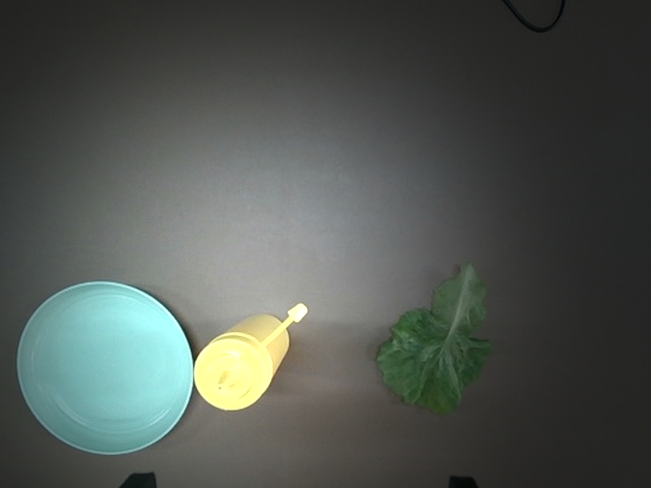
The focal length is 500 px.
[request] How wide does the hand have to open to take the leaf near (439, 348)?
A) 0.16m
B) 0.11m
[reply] B)
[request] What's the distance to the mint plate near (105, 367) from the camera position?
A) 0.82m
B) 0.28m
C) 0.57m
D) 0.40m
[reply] C)
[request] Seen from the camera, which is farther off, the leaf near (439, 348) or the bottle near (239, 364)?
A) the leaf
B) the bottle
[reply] A)
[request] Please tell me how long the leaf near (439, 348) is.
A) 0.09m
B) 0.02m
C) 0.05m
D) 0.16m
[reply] D)
